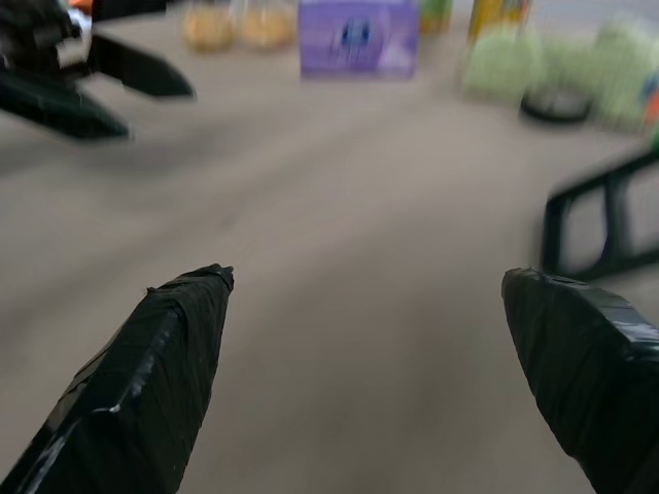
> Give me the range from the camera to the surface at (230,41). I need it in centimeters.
47.0
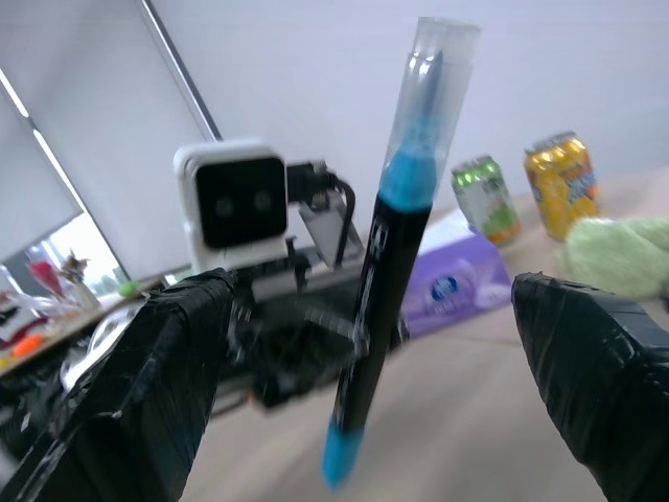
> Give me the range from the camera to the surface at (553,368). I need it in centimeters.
8.1
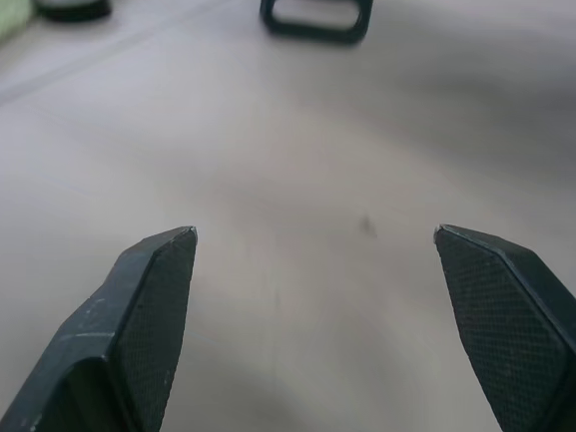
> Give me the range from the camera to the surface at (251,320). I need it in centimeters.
12.0
